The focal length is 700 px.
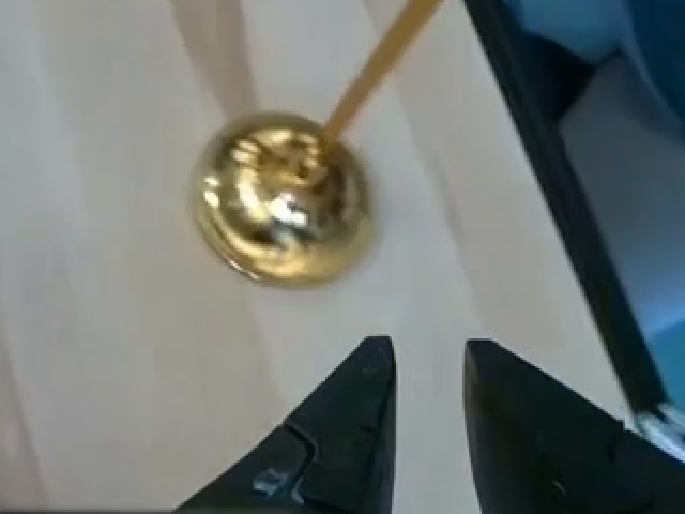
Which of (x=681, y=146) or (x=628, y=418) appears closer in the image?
(x=628, y=418)

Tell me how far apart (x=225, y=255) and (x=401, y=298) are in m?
0.070

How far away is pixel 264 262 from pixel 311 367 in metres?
0.041

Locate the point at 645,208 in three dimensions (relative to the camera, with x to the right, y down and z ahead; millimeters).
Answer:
(262, -42, 590)

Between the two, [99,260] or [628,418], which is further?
[628,418]

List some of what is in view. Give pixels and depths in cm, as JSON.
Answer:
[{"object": "black frame rail", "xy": [534, 123], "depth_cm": 31.7}, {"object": "fallen holder", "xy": [315, 168], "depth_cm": 25.7}]

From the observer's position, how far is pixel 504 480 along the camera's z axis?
82mm

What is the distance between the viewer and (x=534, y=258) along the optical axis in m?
0.299

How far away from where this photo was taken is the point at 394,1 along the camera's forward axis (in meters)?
0.310

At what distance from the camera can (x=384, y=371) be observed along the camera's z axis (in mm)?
90

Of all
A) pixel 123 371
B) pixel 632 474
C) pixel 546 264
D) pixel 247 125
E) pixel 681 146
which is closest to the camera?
pixel 632 474

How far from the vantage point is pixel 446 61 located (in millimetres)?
311

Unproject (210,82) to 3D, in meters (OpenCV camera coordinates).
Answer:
(-0.050, -0.067, 0.267)

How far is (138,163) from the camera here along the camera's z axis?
0.814ft

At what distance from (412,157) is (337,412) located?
0.731ft

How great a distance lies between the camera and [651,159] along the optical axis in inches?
23.76

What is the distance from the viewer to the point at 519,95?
0.318 meters

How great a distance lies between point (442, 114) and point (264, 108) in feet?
0.262
